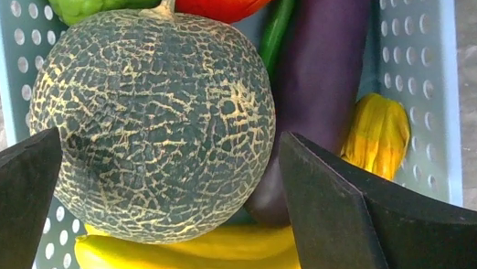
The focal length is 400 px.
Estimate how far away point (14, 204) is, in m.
0.11
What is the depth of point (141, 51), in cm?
15.5
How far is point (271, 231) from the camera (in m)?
0.23
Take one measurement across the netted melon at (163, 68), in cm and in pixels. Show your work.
Real size ≈ 9.7 cm
Opposite edges: (45, 62), (267, 75)
Size in the image = √((267 - 45)² + (75 - 62)²) = 222 px
